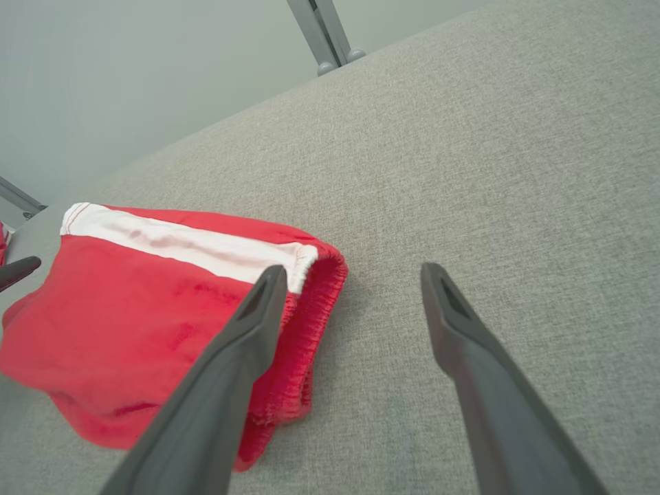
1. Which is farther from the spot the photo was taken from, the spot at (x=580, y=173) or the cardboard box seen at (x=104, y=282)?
I'd need a view that shows the cardboard box, and this one doesn't.
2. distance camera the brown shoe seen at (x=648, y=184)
I can't find the brown shoe in this picture.
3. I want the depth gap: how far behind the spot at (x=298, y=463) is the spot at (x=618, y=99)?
About 27 mm
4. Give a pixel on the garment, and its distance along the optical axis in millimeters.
(x=162, y=302), 228 mm
